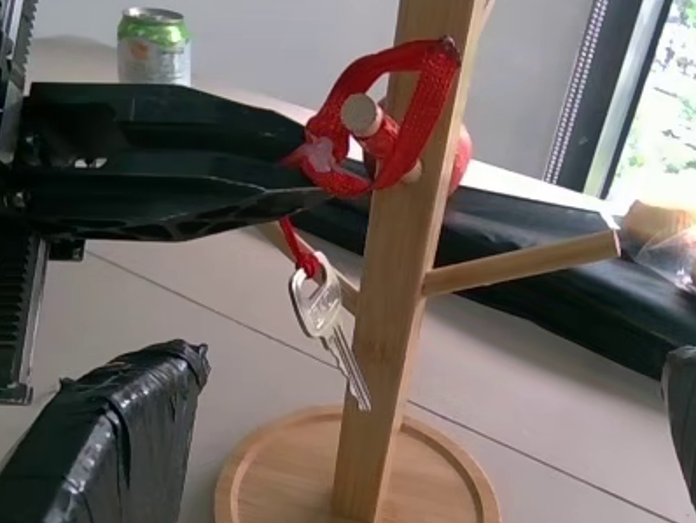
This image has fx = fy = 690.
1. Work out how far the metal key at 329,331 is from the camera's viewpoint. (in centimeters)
22.0
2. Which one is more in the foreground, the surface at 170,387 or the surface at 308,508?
surface at 170,387
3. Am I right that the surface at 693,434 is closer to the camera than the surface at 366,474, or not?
Yep.
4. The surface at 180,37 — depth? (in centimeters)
59.2
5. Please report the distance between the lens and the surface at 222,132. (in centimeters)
16.5
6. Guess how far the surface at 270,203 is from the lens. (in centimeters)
16.4
